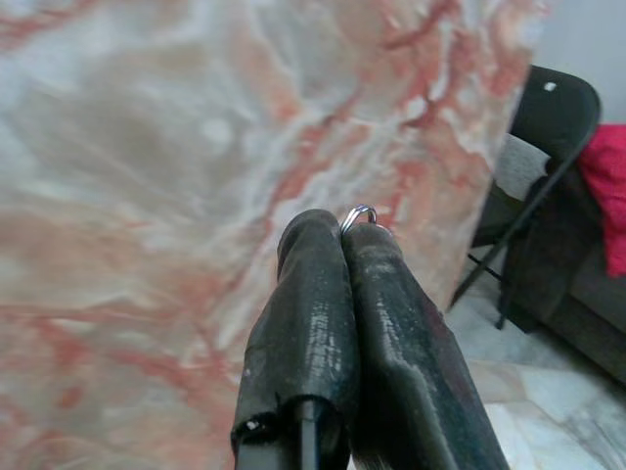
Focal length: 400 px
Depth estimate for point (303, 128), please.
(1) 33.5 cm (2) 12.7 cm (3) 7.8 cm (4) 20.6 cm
1
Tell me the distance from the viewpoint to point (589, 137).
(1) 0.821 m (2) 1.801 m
1
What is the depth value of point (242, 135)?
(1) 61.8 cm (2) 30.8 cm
2
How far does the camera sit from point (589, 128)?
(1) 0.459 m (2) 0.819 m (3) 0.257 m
2
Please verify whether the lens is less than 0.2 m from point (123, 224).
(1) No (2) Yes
1
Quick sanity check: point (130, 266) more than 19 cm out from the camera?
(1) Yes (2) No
1
